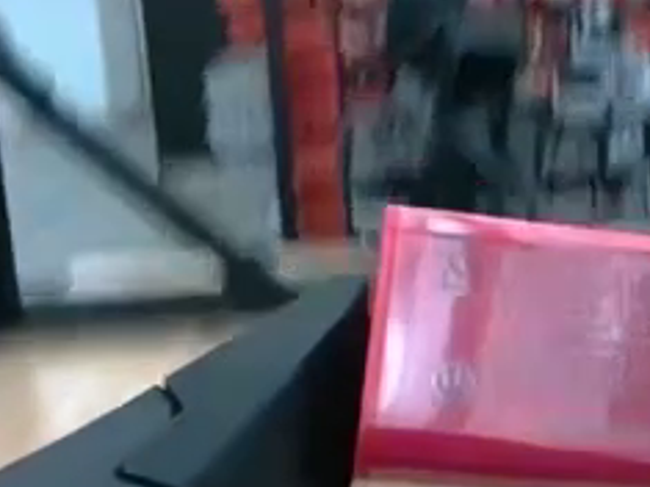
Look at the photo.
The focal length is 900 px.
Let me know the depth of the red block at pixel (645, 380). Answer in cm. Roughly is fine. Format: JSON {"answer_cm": 8}
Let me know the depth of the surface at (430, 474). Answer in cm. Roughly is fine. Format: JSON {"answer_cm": 8}
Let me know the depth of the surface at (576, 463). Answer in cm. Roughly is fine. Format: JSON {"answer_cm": 8}
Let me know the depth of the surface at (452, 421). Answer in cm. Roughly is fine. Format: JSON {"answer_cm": 8}
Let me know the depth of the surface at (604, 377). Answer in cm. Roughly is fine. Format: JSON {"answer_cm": 8}
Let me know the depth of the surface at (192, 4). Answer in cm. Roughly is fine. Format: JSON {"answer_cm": 372}
